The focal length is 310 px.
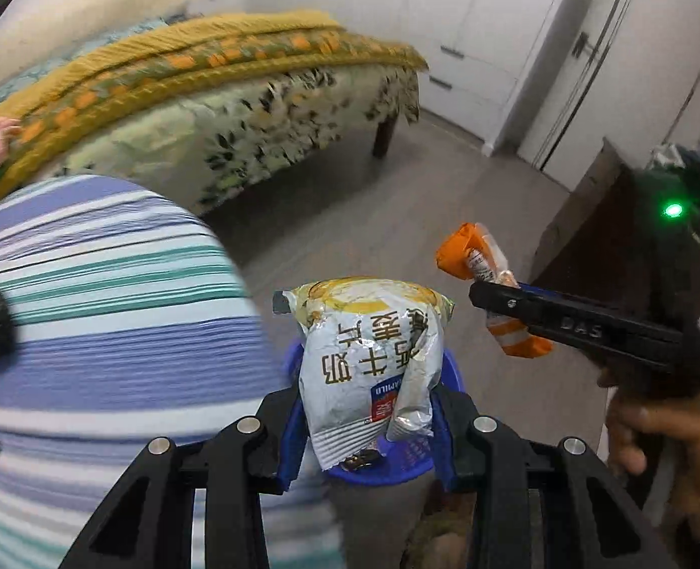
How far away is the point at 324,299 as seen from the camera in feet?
0.386

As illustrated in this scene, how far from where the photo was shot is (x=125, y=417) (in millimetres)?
127

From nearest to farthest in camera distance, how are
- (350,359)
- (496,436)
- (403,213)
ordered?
(496,436)
(350,359)
(403,213)

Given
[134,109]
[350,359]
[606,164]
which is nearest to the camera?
[350,359]

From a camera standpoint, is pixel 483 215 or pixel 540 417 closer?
pixel 540 417

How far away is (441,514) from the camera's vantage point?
0.431m

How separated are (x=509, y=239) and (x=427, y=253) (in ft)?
1.382

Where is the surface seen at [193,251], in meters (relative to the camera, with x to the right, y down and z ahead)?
(-0.116, -0.025, 0.207)

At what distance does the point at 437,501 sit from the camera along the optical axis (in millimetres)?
474

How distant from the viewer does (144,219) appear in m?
0.218

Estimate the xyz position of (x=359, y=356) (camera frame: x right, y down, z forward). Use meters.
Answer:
(0.003, 0.024, 0.100)

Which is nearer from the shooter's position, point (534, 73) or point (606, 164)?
point (606, 164)

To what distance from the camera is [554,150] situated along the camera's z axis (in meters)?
1.531

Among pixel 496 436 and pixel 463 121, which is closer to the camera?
pixel 496 436

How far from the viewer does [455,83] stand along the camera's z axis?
1.415 meters

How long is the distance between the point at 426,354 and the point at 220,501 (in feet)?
0.266

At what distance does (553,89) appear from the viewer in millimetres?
1293

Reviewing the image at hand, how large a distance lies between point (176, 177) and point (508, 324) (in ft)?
1.860

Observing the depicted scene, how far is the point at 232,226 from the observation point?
84.8 centimetres

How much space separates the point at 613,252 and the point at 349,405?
0.848 metres

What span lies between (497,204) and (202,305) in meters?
1.344

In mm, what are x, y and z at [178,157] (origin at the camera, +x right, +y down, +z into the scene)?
(-312, -229, 460)

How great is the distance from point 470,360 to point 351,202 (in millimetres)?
631
